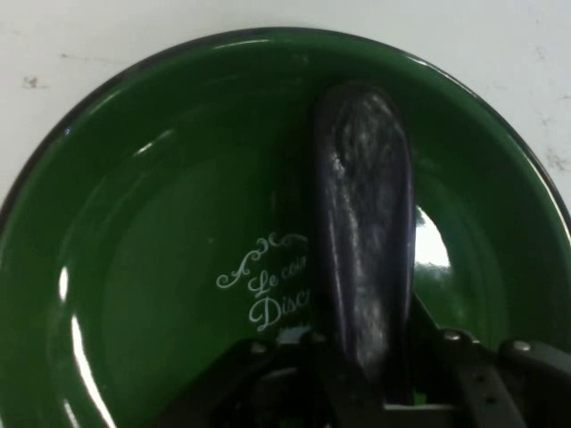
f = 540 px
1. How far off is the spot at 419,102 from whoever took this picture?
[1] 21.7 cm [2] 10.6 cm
[1]
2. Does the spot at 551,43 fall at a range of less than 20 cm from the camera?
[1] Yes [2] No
[2]
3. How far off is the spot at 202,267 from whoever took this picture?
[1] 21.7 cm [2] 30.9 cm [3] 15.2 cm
[1]
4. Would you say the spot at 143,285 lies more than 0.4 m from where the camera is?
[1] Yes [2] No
[2]
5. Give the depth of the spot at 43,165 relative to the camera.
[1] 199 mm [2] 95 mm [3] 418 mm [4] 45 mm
[1]
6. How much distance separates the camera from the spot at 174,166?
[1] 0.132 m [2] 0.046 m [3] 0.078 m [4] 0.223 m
[4]
